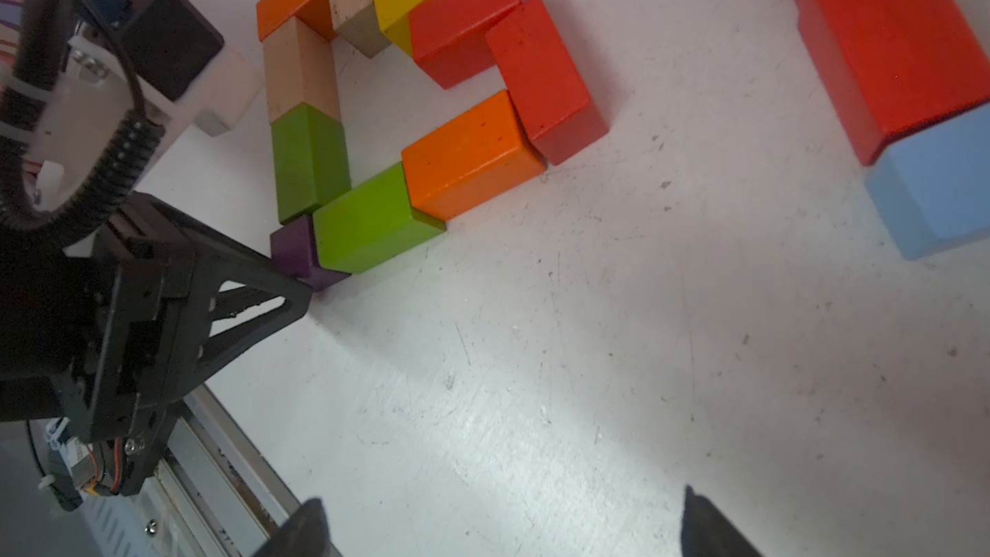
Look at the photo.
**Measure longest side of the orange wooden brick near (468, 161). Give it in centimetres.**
It's 6.1 cm long.

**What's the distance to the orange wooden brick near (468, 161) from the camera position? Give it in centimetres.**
Somewhere near 21.1 cm.

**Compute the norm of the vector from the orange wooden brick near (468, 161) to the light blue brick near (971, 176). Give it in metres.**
My estimate is 0.170 m.

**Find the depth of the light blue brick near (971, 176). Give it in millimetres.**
129 mm from the camera.

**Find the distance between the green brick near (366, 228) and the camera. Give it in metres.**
Depth: 0.233 m.

